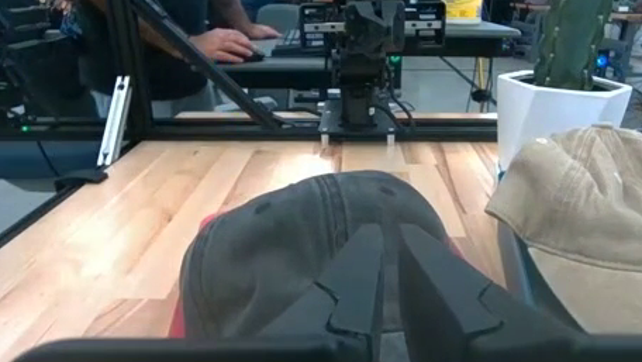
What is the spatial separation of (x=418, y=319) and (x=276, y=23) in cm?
194.4

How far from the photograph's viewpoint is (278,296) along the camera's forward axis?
0.23 m

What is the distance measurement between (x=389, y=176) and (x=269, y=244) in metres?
0.08

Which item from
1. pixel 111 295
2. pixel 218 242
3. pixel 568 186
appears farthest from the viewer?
pixel 111 295

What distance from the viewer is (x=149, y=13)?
688mm

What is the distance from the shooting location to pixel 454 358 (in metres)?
0.07

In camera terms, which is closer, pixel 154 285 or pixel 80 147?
pixel 154 285

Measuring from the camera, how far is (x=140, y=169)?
652 millimetres

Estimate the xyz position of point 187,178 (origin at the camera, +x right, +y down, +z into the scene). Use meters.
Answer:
(-0.176, -0.004, 0.622)

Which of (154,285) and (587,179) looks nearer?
(587,179)

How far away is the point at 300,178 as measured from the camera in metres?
0.61

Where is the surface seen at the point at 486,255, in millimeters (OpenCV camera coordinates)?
(160, 72, 431)

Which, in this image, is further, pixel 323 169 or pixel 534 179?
pixel 323 169

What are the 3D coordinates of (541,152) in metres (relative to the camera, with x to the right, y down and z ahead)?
(0.165, -0.021, 0.331)

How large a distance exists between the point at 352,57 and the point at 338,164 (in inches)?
6.67

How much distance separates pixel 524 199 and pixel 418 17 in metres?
0.34

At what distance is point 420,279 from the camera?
0.285ft

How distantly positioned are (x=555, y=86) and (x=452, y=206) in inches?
6.98

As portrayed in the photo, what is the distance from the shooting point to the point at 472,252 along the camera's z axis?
0.44 meters

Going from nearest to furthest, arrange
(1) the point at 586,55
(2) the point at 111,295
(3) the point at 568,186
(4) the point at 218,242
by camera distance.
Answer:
(4) the point at 218,242
(3) the point at 568,186
(2) the point at 111,295
(1) the point at 586,55

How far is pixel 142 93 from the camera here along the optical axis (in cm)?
74.5

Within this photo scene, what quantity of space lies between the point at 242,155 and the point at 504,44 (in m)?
0.71

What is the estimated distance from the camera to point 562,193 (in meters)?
0.30
